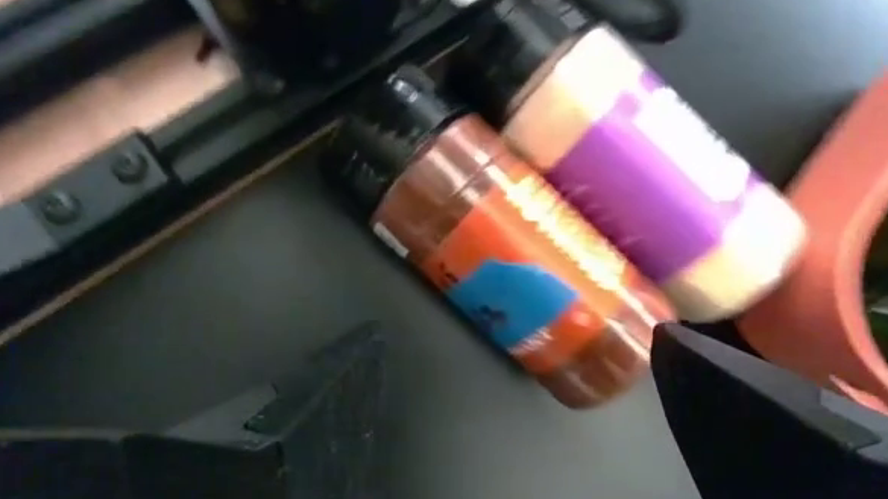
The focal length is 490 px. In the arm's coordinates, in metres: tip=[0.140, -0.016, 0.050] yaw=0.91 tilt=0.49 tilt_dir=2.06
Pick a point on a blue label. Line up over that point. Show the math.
Blue label: at (504, 284)
Going straight down, the gripper lands at: (453, 330)
Offset right in the image ≈ 0.008 m
Offset up in the image ≈ 0.015 m
Image right, in the arm's axes = (cos(yaw), sin(yaw)) = (cos(0.91), sin(0.91)) = (0.614, 0.790)
Image up, in the arm's axes = (-sin(yaw), cos(yaw)) = (-0.790, 0.614)
Move = offset right × image right + offset up × image up = 0.008 × (0.614, 0.790) + 0.015 × (-0.790, 0.614) = (-0.007, 0.016) m
Target = tip + move = (0.140, -0.016) + (-0.007, 0.016) = (0.133, 0.000) m
Length of the move = √((-0.007)² + 0.016²) = 0.017 m
Lined up to begin with (within 0.02 m)? 0.017 < 0.02, so yes
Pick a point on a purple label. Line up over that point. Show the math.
Purple label: at (654, 178)
Going straight down, the gripper lands at: (453, 330)
Offset right in the image ≈ 0.054 m
Offset up in the image ≈ 0.047 m
Image right, in the arm's axes = (cos(yaw), sin(yaw)) = (cos(0.91), sin(0.91)) = (0.614, 0.790)
Image up, in the arm's axes = (-sin(yaw), cos(yaw)) = (-0.790, 0.614)
Move = offset right × image right + offset up × image up = 0.054 × (0.614, 0.790) + 0.047 × (-0.790, 0.614) = (-0.004, 0.072) m
Target = tip + move = (0.140, -0.016) + (-0.004, 0.072) = (0.136, 0.056) m
Length of the move = √((-0.004)² + 0.072²) = 0.072 m
Lined up to begin with (within 0.02 m)? 0.072 ≥ 0.02, so no
